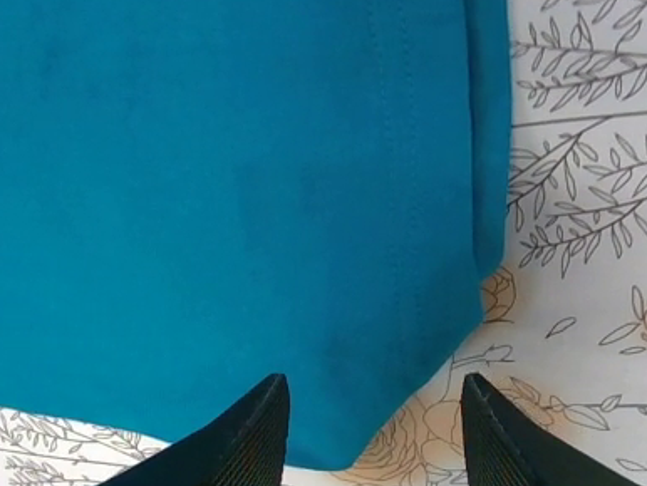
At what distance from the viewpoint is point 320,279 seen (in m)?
0.176

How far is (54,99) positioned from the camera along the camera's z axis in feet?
0.614

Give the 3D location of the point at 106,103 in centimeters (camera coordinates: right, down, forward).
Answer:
(-5.6, -3.6, 18.1)

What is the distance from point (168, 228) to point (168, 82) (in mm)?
40

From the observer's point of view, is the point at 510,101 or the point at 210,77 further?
the point at 210,77

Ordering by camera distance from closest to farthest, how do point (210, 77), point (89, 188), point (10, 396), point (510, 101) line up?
1. point (510, 101)
2. point (210, 77)
3. point (89, 188)
4. point (10, 396)

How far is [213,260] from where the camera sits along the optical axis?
186 millimetres

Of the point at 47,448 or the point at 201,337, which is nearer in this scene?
the point at 201,337

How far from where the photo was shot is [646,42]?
0.130 m

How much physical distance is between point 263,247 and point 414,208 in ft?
0.144

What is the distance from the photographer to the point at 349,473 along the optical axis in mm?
196

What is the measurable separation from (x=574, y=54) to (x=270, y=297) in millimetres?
98

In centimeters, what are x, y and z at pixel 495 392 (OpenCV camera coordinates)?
(3.4, 3.0, 12.7)

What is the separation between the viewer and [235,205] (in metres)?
0.177

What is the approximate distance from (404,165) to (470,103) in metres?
0.021

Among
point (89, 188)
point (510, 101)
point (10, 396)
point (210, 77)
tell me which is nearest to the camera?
point (510, 101)

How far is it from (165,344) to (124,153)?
0.058 meters

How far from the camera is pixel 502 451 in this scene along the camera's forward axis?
3.76 inches

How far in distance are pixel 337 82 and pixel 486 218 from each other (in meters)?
0.047

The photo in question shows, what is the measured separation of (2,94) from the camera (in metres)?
0.193

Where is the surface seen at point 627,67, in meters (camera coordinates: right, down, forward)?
(0.062, -0.036, 0.133)

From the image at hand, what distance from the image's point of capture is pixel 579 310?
0.153m
